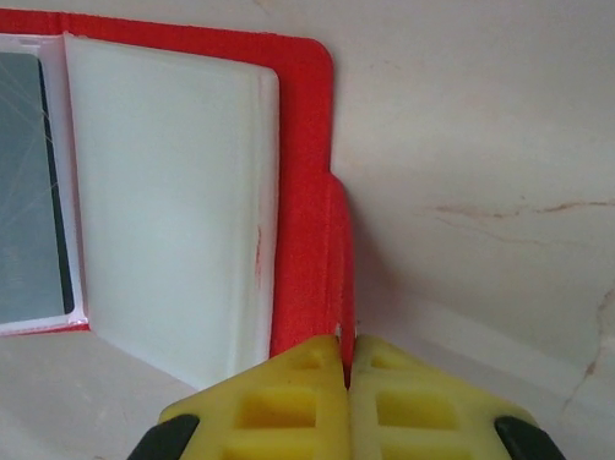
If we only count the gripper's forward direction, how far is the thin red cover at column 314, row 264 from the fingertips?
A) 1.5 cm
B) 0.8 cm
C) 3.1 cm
C) 3.1 cm
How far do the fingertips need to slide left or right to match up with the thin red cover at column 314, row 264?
left: 0.8 cm
